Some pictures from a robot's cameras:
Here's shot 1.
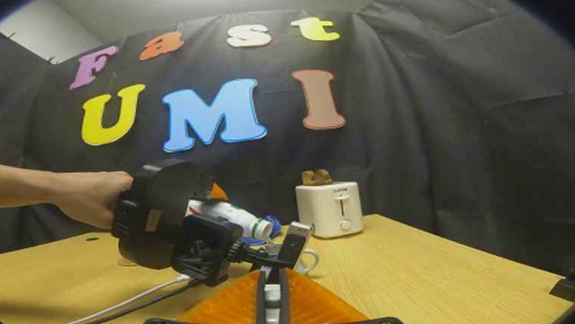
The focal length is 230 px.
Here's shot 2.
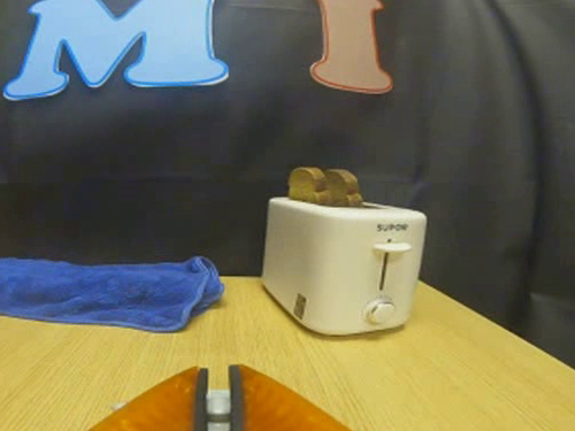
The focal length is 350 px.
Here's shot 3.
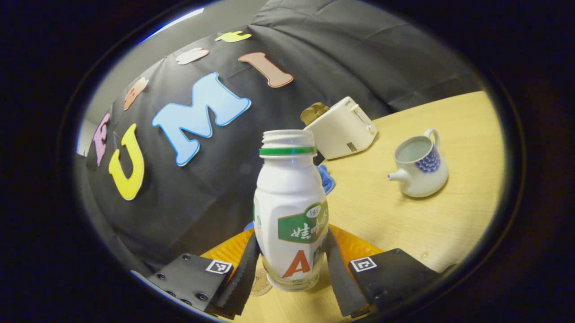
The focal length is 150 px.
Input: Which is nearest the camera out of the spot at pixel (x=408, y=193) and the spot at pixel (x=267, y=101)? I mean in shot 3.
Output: the spot at pixel (x=408, y=193)
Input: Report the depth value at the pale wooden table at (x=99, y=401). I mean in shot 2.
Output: 17.3 cm
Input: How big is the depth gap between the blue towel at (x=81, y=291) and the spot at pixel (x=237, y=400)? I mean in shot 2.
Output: 21.4 cm
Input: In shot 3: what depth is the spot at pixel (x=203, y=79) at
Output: 41.8 cm
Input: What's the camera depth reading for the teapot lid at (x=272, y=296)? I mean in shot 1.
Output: 9.8 cm
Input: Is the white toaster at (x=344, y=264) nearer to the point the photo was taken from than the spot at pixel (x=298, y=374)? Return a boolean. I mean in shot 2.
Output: false
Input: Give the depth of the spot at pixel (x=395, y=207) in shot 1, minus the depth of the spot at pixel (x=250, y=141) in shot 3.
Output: 23.8 cm
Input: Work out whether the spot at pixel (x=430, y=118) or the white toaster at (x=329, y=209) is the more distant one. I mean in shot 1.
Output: the spot at pixel (x=430, y=118)
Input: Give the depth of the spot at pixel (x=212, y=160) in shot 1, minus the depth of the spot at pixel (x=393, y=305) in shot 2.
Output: 35.9 cm
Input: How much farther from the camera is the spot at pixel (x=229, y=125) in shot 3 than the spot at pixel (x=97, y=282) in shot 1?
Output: 23.0 cm
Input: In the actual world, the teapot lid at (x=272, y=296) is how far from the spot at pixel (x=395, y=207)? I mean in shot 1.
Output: 75.0 cm
